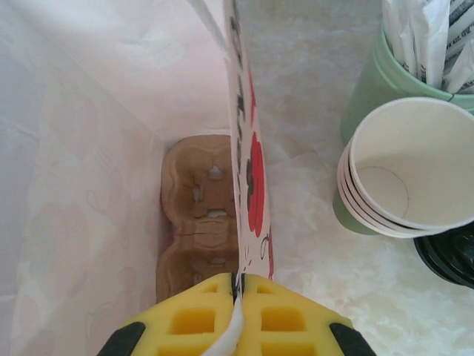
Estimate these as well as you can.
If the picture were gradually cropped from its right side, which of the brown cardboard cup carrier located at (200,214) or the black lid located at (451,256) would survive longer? The brown cardboard cup carrier
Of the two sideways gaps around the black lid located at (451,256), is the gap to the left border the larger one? Yes
